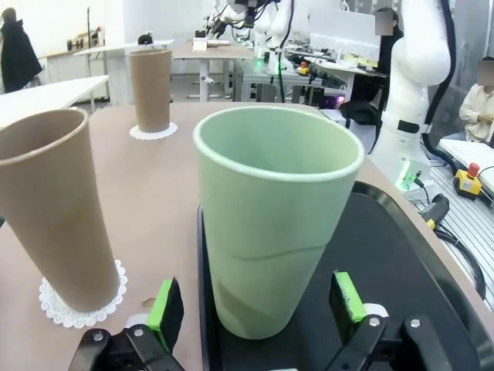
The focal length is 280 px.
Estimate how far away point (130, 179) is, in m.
0.387
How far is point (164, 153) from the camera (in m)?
0.459
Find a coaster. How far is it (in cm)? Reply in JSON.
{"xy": [57, 311], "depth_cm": 20.0}
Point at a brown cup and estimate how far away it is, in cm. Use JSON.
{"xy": [49, 192], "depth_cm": 13.4}
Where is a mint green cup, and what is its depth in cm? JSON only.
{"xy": [285, 188], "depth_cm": 10.6}
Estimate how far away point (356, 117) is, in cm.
188.2
